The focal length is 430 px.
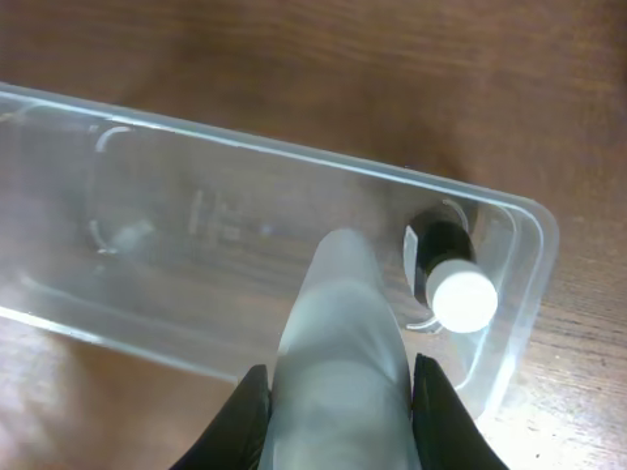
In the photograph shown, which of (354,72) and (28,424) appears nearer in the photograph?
(354,72)

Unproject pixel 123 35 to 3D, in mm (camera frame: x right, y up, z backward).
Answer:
(-137, 144, -305)

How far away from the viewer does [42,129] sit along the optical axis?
26.7cm

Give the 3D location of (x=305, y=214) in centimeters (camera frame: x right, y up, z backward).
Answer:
(-0.6, 1.5, -31.3)

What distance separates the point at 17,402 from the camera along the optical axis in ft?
1.28

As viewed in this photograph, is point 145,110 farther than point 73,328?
No

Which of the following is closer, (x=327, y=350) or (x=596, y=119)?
(x=327, y=350)

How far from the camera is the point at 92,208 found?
33.7 centimetres

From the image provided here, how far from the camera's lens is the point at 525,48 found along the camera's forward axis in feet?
0.88

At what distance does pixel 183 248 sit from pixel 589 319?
30.5 cm

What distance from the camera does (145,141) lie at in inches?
12.56

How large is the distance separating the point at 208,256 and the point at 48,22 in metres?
0.21

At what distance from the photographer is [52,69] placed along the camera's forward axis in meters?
0.32

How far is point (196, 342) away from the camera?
350 millimetres

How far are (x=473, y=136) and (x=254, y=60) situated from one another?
0.524 feet

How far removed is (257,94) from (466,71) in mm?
143

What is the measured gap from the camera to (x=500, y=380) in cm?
31.8
